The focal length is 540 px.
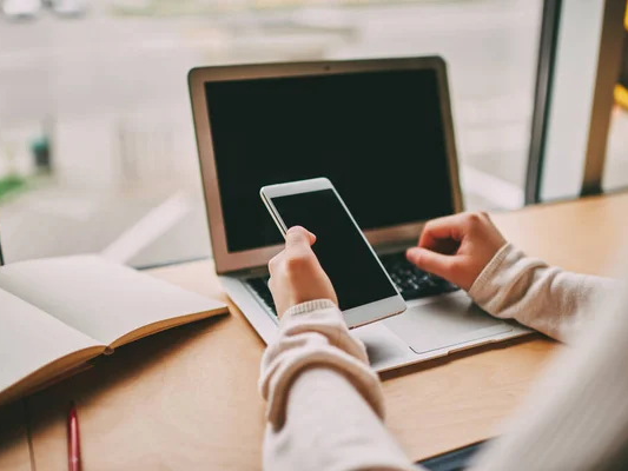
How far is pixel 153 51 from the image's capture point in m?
4.95

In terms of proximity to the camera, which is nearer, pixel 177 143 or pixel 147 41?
pixel 177 143

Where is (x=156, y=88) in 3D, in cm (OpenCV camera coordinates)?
(-137, -128, 469)

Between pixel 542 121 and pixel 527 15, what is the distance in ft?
0.97

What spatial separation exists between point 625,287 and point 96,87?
5.29 m

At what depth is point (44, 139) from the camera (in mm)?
4309

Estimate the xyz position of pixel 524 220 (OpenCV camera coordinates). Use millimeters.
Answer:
(430, -30, 1083)

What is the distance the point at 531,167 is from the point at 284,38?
275 cm

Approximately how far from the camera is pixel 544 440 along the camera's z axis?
0.27 metres

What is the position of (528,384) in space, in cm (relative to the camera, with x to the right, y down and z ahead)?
(23, 16, 57)

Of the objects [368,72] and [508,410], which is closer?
[508,410]

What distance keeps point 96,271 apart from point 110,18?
9.09 ft

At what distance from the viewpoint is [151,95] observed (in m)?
4.59

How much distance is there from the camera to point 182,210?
3.23 meters

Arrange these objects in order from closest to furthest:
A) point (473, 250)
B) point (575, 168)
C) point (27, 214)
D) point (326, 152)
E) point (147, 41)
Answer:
1. point (473, 250)
2. point (326, 152)
3. point (575, 168)
4. point (27, 214)
5. point (147, 41)

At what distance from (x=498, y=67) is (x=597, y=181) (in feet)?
15.5

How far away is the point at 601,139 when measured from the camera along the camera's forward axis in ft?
4.06

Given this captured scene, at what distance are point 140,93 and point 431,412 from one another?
180 inches

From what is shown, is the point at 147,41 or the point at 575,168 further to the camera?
the point at 147,41

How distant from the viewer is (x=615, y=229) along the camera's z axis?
1.04 metres

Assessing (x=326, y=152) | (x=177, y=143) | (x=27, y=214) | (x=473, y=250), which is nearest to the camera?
(x=473, y=250)

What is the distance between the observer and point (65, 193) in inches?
143

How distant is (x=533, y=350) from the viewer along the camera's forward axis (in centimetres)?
63
